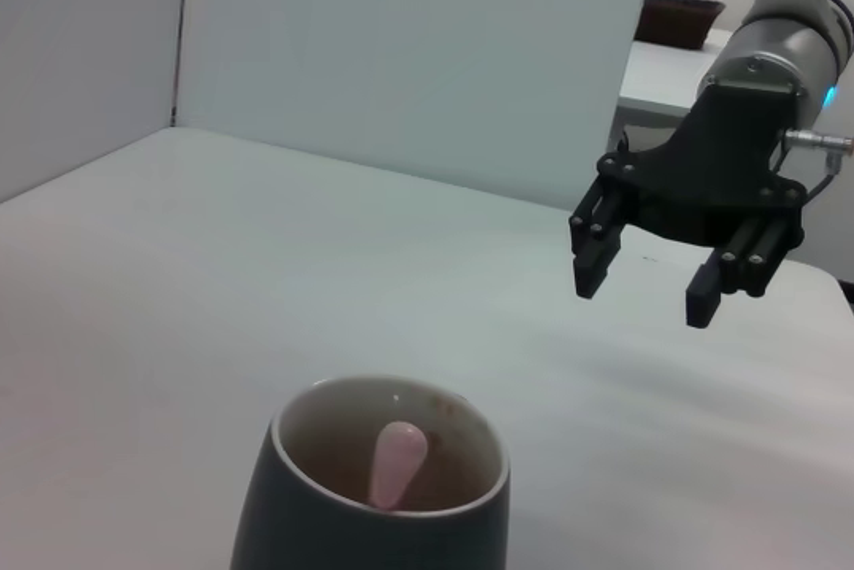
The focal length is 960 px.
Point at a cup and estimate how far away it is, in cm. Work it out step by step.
Position in the image: (373, 504)
Edge pixels: (254, 473), (508, 473)
Size in pixels = 508 - 254 = 254 px
Real size ~ 8.1 cm
Distance from the camera = focal length * real size / size in pixels = 960 * 8.1 / 254 = 30.6 cm
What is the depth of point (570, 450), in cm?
48.6
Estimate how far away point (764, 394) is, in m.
0.574
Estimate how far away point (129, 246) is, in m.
0.641
